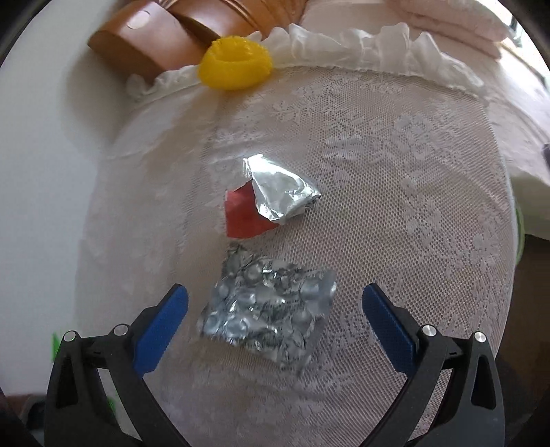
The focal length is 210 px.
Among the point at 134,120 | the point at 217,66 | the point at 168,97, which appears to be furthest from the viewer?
the point at 134,120

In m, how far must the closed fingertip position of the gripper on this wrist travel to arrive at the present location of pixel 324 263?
0.034

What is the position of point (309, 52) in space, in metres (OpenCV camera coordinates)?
(0.038, -0.190, 0.171)

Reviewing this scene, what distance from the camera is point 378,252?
0.126 metres

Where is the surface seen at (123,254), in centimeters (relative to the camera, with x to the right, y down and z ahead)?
(-17.5, 3.2, 19.9)

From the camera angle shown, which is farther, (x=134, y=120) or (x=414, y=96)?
(x=134, y=120)

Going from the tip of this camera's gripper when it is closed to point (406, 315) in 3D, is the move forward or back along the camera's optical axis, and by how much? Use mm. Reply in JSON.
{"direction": "back", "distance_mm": 56}

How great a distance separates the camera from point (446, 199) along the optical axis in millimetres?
116

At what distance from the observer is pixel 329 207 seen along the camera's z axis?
0.143 metres

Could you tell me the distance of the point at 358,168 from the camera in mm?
143

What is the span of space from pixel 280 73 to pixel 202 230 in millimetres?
185

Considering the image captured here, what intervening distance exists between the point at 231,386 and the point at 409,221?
182 mm

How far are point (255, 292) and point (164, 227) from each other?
4.29 inches

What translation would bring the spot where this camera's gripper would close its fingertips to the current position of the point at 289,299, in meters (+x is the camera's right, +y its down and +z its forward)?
(0.009, 0.012, 0.007)

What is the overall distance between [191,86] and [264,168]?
0.721ft

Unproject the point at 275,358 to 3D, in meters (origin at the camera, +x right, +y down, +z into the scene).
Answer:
(0.000, 0.093, 0.129)

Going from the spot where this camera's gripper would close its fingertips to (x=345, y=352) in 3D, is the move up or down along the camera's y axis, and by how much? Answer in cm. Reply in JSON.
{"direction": "down", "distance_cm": 4.7}

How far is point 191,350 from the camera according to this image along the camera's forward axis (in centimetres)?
14.7

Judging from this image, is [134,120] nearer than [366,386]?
No

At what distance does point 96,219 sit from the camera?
0.247 metres

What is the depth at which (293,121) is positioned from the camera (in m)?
0.168

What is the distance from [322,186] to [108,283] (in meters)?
0.270

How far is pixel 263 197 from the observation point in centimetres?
11.8

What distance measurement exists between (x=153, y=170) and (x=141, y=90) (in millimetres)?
219

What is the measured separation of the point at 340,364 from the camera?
0.115 m

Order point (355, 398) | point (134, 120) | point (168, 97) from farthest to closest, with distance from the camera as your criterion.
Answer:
point (134, 120) > point (168, 97) > point (355, 398)

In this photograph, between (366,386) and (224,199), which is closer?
(366,386)
